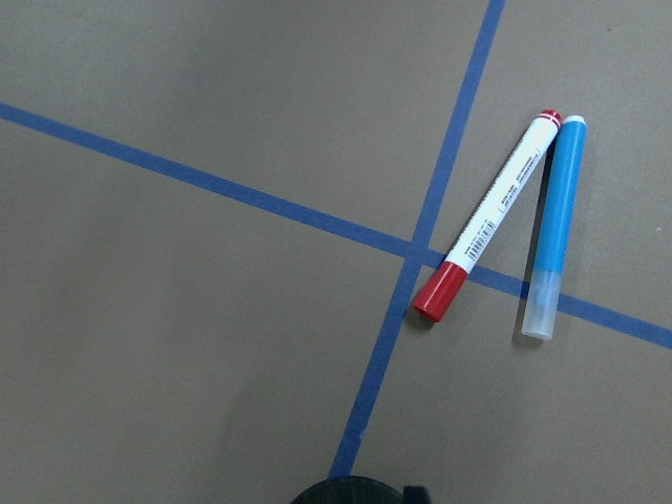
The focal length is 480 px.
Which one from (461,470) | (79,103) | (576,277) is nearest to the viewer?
(461,470)

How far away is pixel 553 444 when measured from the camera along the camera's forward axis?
246 mm

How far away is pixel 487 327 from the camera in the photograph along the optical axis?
26.3 cm

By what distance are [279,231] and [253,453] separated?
0.12 m

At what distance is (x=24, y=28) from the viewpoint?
33.0 centimetres

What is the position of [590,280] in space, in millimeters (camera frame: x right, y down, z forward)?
(141, 17, 268)

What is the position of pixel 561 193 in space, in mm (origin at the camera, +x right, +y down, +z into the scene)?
(126, -32, 270)

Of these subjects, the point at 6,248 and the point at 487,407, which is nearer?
the point at 487,407

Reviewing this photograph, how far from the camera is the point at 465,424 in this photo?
0.25 metres

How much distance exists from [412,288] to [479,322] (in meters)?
0.04

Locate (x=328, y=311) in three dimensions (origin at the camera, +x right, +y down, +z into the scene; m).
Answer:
(-0.004, 0.034, 0.269)

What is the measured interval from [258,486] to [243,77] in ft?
0.80

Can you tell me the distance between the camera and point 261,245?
0.28 meters

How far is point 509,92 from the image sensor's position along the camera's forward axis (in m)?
0.30

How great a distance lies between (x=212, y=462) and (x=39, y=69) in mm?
275

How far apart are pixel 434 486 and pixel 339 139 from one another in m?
0.20

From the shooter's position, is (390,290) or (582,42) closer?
(390,290)

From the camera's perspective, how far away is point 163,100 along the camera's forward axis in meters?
0.31

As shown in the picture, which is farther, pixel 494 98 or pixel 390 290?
pixel 494 98

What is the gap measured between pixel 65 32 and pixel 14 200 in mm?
123

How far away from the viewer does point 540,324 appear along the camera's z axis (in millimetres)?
252

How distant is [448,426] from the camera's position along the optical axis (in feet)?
0.82

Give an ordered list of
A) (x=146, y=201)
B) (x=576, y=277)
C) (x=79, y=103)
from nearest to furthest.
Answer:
(x=576, y=277)
(x=146, y=201)
(x=79, y=103)
